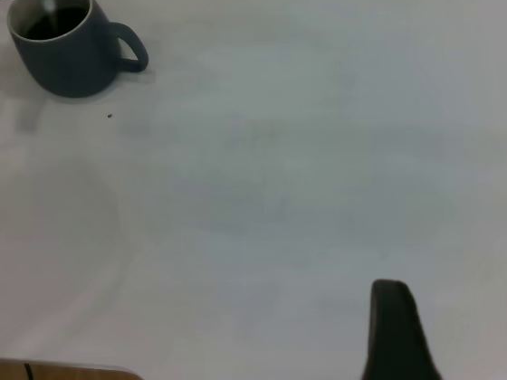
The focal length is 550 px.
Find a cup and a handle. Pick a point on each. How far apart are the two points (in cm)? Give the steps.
Cup: pixel (75, 63), depth ≈ 54.3 cm
Handle: pixel (119, 31), depth ≈ 54.9 cm
Difference in the image plane ≈ 5.3 cm
Depth difference = 54.9 - 54.3 = 0.6 cm
Distance = √(difference in the image plane² + depth difference²) = √(5.3² + 0.6²) = 5.3 cm
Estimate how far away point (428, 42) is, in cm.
61.6
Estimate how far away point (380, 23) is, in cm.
63.1
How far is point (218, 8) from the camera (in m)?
0.642
